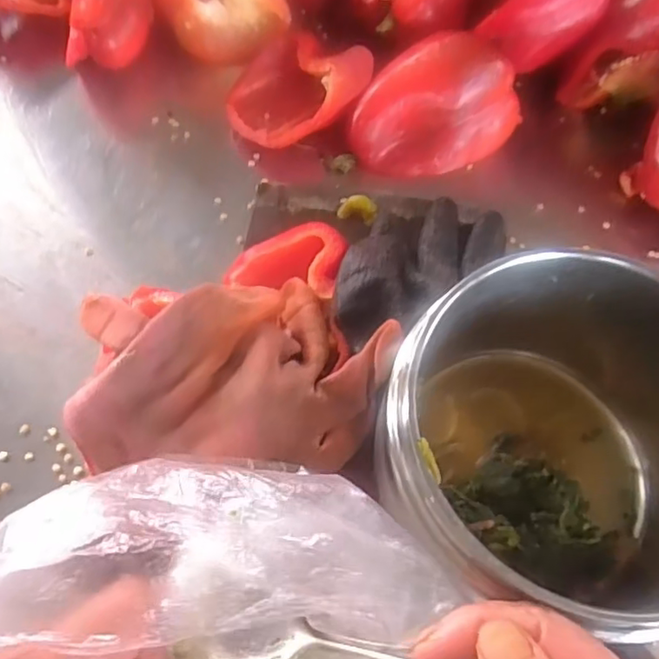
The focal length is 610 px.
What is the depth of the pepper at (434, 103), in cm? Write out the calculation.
Opposite edges: (351, 118), (521, 118)
True size ≈ 11.8 cm
Apparent size = 521 − 351 = 170 px
Depth = focal length × true size / apparent size = 610 × 11.8 / 170 = 42.3 cm
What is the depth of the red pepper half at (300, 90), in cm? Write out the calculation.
Opposite edges: (259, 145), (360, 45)
True size ≈ 10.2 cm
Apparent size = √((360 − 259)² + (145 − 45)²) = 142 px
Depth = focal length × true size / apparent size = 610 × 10.2 / 142 = 43.8 cm
